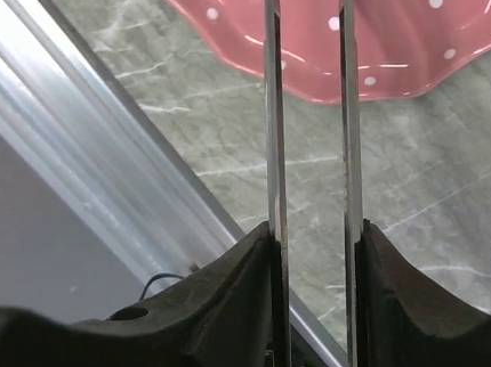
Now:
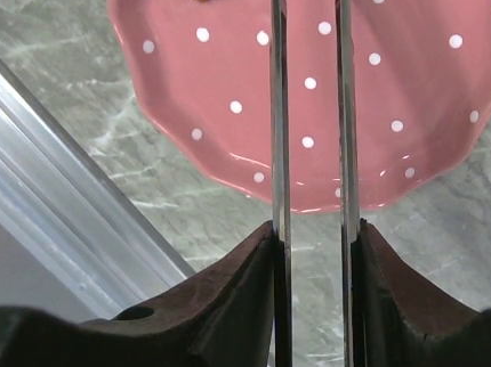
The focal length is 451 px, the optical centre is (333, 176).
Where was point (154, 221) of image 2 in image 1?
[164, 129]
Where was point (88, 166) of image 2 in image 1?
[93, 65]
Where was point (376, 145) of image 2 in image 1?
[411, 25]
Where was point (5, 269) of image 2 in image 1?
[6, 188]
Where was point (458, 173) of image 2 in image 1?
out of view
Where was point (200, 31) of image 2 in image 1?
out of view
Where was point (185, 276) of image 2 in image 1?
[197, 194]
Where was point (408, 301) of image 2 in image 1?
on the gripper
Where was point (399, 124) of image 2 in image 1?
out of view
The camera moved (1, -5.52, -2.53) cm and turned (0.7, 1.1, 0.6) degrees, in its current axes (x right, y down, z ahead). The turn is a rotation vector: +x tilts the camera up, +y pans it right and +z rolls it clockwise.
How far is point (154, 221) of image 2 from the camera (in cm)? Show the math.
Same point in image 1: (164, 129)
Lens distortion: small
Corrected for the turn = (164, 129) rotated by (-0.7, -1.1, -0.6) degrees = (154, 136)
Shift in y = 136 - 221 = -85 px
Pixels from centre = 136 - 176 = -40 px
Depth = (focal length * move down - pixels from centre * move ahead) / shift = (451 * (-5.52) - (-40) * (-2.53)) / (-85) = (-2489.52 - 101.2) / (-85) = -2590.72 / (-85) = 30.5 cm
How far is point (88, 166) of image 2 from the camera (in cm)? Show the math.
Same point in image 1: (93, 65)
Lens distortion: small
Corrected for the turn = (93, 65) rotated by (-0.7, -1.1, -0.6) degrees = (81, 72)
Shift in y = 72 - 166 = -94 px
Pixels from centre = 72 - 176 = -104 px
Depth = (focal length * move down - pixels from centre * move ahead) / shift = (451 * (-5.52) - (-104) * (-2.53)) / (-94) = (-2489.52 - 263.12) / (-94) = -2752.64 / (-94) = 29.3 cm
